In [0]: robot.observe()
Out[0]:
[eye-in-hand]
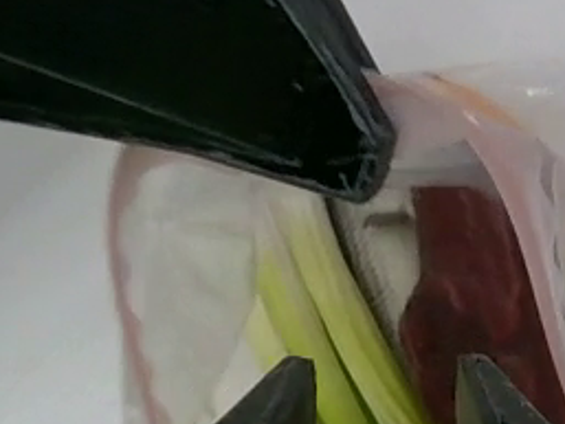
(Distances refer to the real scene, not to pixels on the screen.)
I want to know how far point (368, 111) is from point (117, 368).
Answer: About 33.0 centimetres apart.
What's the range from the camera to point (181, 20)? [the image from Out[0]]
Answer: Close to 12.4 centimetres.
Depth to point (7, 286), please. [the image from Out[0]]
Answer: That's 48.0 centimetres.
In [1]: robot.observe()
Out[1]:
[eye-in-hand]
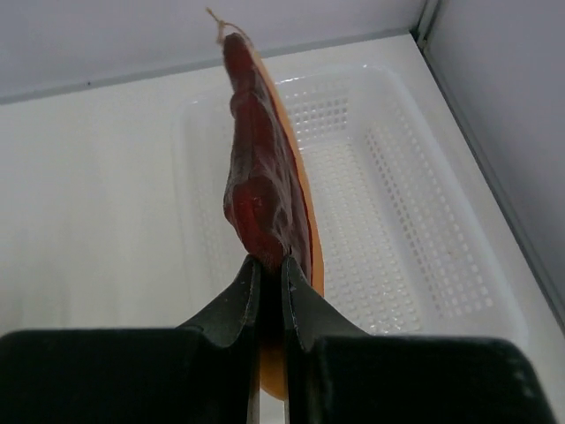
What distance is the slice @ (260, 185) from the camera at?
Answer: 13.8 centimetres.
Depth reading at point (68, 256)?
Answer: It's 42.9 centimetres away.
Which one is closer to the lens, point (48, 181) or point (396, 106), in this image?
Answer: Point (396, 106), it seems.
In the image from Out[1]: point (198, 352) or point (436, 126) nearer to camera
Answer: point (198, 352)
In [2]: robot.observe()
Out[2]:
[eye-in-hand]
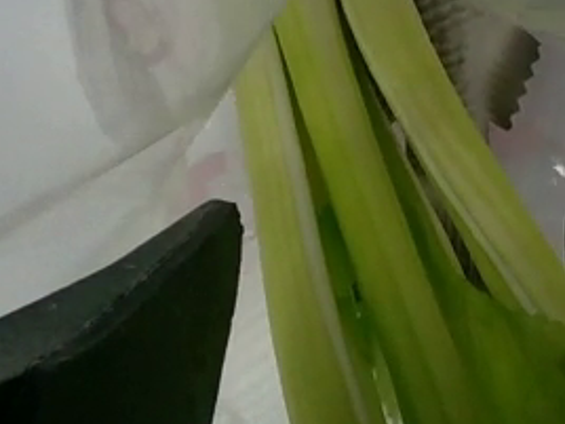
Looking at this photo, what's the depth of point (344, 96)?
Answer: Point (344, 96) sits about 17.4 centimetres away.
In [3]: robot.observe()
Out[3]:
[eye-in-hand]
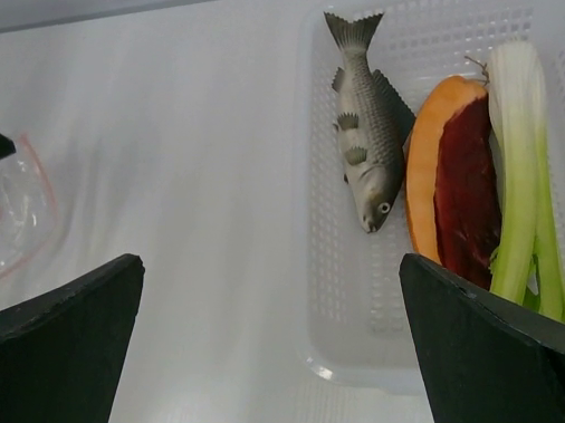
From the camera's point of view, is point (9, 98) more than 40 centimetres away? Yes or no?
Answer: yes
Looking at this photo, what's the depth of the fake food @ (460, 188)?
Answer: I'd say 38.5 centimetres.
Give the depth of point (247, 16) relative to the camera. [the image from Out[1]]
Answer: The depth is 52.2 centimetres.
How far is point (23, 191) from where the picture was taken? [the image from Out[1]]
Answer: The camera is 47.0 centimetres from point (23, 191).
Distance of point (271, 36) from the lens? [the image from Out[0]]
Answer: Looks like 12.2 centimetres.
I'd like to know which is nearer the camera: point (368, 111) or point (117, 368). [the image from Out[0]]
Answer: That's point (368, 111).
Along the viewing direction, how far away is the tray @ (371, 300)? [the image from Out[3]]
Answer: It's roughly 40.1 centimetres from the lens.
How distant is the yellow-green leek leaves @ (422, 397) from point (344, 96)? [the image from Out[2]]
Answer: About 6.3 centimetres, straight-line.
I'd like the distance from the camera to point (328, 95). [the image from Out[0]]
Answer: 12.5 centimetres from the camera.
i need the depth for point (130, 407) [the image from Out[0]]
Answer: That's 41.3 centimetres.
